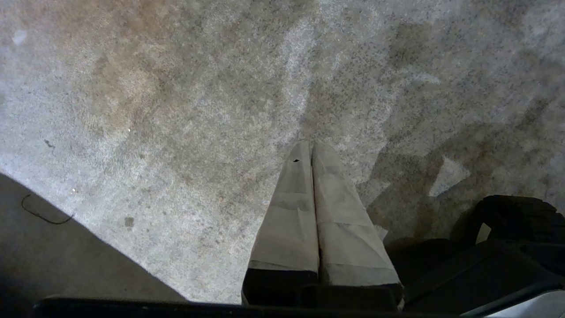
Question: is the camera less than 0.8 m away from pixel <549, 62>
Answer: Yes.

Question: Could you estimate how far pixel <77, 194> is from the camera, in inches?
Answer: 20.7 in.

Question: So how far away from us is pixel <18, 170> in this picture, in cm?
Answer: 51.7 cm.

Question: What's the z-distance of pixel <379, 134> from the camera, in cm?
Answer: 45.9 cm.

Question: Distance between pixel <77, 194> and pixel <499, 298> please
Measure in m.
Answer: 0.640 m.

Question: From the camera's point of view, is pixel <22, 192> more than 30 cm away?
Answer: Yes.

